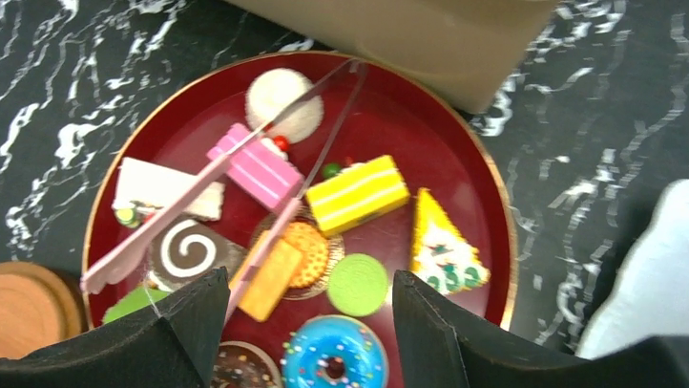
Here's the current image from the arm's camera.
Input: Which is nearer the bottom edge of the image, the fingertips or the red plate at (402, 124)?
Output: the fingertips
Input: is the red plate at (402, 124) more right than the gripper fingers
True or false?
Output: true
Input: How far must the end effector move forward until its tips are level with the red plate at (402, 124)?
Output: 186 millimetres
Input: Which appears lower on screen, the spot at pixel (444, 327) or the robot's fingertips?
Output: the spot at pixel (444, 327)
